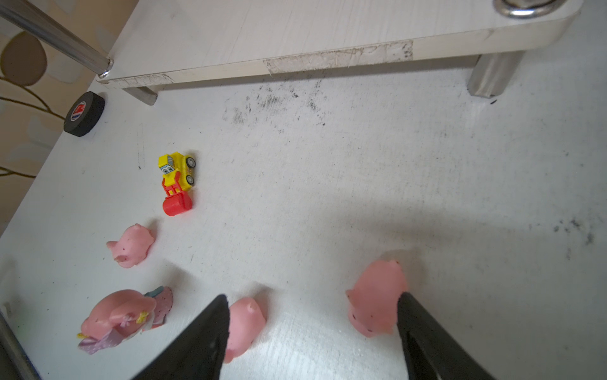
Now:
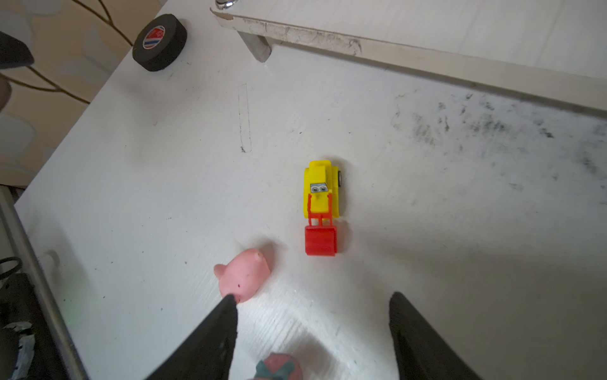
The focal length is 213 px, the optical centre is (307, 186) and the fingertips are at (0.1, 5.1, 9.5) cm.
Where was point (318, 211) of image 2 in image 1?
[169, 184]
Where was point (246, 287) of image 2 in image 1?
[128, 248]
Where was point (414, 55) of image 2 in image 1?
[191, 73]
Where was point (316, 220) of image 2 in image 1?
[172, 191]
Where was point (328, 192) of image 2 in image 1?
[175, 170]
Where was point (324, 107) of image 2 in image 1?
[187, 121]
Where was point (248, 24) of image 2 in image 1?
[117, 82]
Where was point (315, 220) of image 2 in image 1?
[171, 191]
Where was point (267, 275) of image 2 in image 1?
[152, 241]
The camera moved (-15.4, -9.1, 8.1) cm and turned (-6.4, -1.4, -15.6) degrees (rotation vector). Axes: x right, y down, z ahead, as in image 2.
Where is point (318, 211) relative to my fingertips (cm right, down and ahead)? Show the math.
In image 1: (169, 184)
Lens distortion: small
Corrected for the turn = (169, 184) rotated by (6.4, 1.4, 15.6) degrees = (183, 124)
Parallax in x = 183 − 318 = -135 px
Pixels from centre = 183 − 307 = -124 px
Depth = (focal length × move right − pixels from centre × move ahead) ÷ parallax = (213 × (-15.4) − (-124) × 8.1) ÷ (-135) = (-3280.2 − (-1004.4)) ÷ (-135) = -2275.8 ÷ (-135) = 16.9 cm
Right of the camera ≈ 0.8 cm
Down from the camera ≈ 1.8 cm
Offset = (right, down, depth) − fingertips = (0.8, 1.8, 16.9) − (0.1, 5.1, 9.5) = (0.7, -3.3, 7.4) cm
Would the fingertips close on that exact spot? no
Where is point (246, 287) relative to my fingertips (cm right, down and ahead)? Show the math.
In image 1: (128, 248)
Lens distortion: small
Corrected for the turn = (128, 248) rotated by (6.4, 1.4, 15.6) degrees = (132, 175)
Parallax in x = 132 − 246 = -114 px
Pixels from centre = 132 − 307 = -175 px
Depth = (focal length × move right − pixels from centre × move ahead) ÷ parallax = (213 × (-15.4) − (-175) × 8.1) ÷ (-114) = (-3280.2 − (-1417.5)) ÷ (-114) = -1862.7 ÷ (-114) = 16.3 cm
Right of the camera ≈ -4.8 cm
Down from the camera ≈ 7.2 cm
Offset = (right, down, depth) − fingertips = (-4.8, 7.2, 16.3) − (0.1, 5.1, 9.5) = (-4.9, 2.1, 6.8) cm
Would the fingertips close on that exact spot? no
